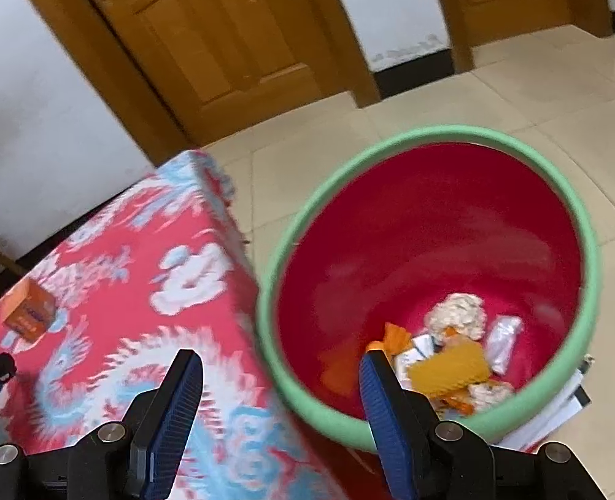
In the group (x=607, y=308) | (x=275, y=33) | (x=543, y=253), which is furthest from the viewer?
(x=275, y=33)

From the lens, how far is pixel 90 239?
0.41 metres

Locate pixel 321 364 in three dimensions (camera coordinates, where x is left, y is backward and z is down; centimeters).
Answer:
(-1.3, -32.5, 10.1)

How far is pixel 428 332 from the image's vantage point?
43.3 cm

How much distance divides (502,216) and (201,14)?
1.51m

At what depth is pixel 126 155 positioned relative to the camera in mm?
1463

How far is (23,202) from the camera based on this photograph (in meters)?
1.49

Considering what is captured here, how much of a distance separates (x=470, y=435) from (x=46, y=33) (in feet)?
5.32

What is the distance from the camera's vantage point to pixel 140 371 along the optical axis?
232mm

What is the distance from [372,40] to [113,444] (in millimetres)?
1480

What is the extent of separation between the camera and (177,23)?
4.358 ft

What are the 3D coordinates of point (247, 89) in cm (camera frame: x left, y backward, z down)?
(26.3, -158.6, -72.0)

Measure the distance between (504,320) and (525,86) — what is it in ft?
3.91

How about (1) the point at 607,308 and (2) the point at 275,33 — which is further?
(2) the point at 275,33

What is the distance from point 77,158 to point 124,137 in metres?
0.26

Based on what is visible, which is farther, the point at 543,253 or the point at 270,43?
the point at 270,43

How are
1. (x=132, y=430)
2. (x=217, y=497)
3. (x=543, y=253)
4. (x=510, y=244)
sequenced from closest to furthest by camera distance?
1. (x=132, y=430)
2. (x=217, y=497)
3. (x=543, y=253)
4. (x=510, y=244)

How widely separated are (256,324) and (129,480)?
0.649ft

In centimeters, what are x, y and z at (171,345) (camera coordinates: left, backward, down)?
(9.1, -23.7, 6.4)

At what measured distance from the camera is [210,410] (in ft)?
0.63

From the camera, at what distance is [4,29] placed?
3.041ft

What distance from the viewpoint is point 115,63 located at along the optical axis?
50.31 inches

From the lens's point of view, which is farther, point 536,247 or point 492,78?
point 492,78
